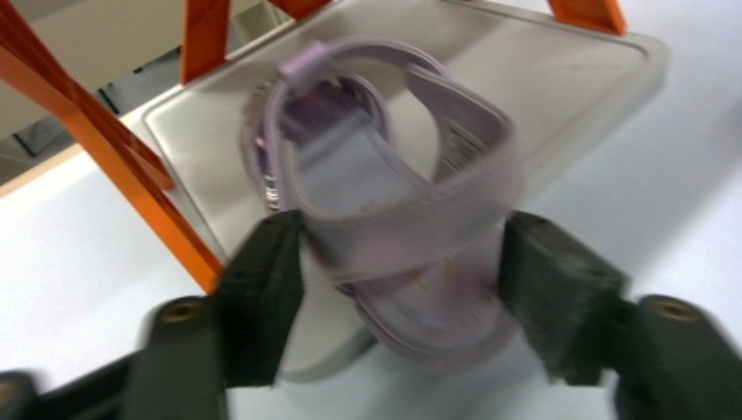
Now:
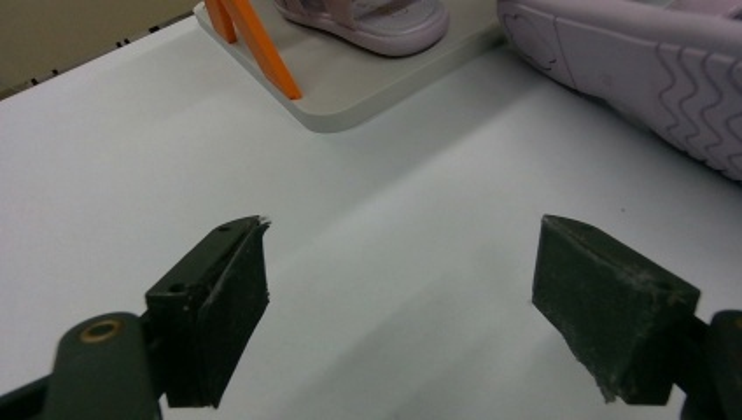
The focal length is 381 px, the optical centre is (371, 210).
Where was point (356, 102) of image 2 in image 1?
[331, 328]
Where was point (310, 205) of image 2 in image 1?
out of view
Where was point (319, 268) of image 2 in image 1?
out of view
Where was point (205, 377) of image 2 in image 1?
on the gripper
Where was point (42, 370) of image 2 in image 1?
out of view
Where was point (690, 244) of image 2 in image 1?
out of view
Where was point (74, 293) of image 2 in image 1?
out of view
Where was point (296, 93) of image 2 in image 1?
hidden
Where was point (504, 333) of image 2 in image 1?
out of view
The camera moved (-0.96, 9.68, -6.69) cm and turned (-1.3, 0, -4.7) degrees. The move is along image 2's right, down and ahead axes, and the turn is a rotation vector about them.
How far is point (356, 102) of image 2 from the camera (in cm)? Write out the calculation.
Same point in image 1: (331, 328)
Lens distortion: small
With the camera's turn undone = (331, 328) rotated by (1.3, 0, 4.7) degrees = (322, 315)
Shift in y = 315 - 102 = 213 px
Pixels from centre = 315 - 210 = 105 px
Depth = (focal length · move down - pixels from centre · move ahead) / shift = (381 · 9.68 - 105 · (-6.69)) / 213 = (3688.08 - (-702.45)) / 213 = 4390.53 / 213 = 20.6 cm
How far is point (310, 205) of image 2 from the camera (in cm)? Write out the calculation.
Same point in image 1: out of view, so can't triangulate
Depth ≈ 17.8 cm
